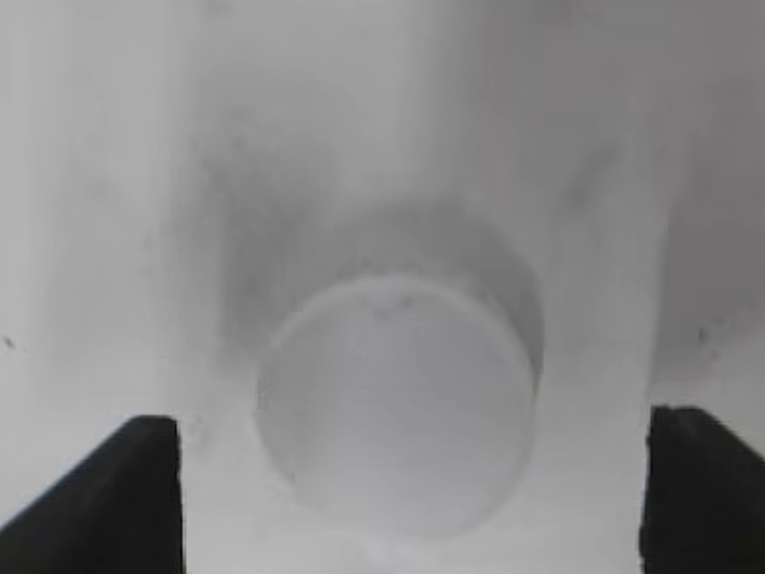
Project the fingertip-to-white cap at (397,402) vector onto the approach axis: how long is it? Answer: Along the tool axis, the white cap at (397,402) sits beyond the tool tip by 2.1 cm.
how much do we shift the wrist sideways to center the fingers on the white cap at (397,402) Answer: The left/right displacement of the white cap at (397,402) relative to the tool tip is 0.2 cm left.
